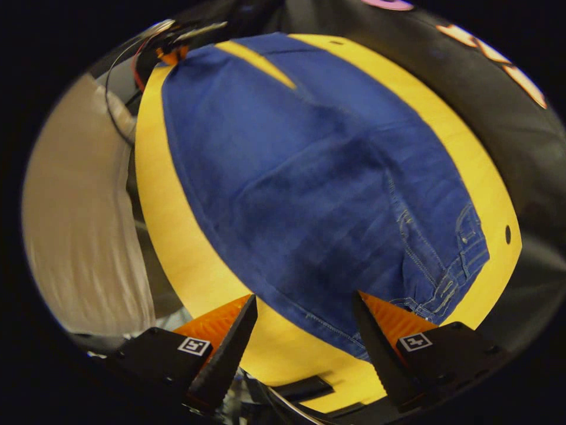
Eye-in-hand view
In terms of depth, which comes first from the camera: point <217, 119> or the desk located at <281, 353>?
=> desk located at <281, 353>
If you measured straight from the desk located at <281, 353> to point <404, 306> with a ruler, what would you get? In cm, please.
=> 16.4
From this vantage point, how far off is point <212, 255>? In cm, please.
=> 19.7
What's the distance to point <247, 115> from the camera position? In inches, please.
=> 8.8
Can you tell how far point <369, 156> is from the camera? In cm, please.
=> 21.1
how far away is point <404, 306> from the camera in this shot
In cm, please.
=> 16.6
